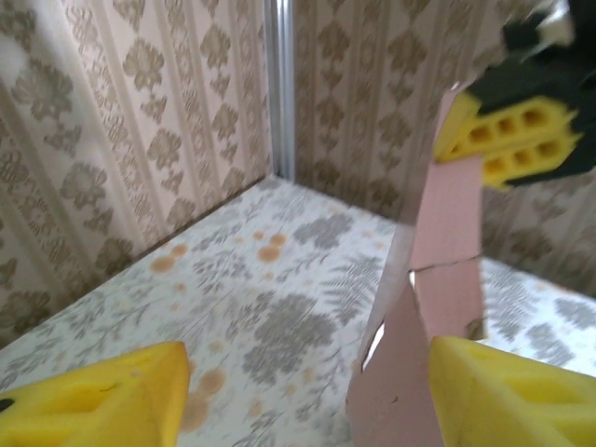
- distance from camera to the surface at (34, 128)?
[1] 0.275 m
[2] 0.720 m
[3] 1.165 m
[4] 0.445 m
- 4
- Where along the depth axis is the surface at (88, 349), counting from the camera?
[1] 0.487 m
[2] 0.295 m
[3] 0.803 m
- 1
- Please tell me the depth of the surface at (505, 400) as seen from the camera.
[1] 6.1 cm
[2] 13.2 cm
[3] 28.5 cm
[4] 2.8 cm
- 1
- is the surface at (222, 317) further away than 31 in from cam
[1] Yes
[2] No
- 2
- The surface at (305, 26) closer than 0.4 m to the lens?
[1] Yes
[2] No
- 2
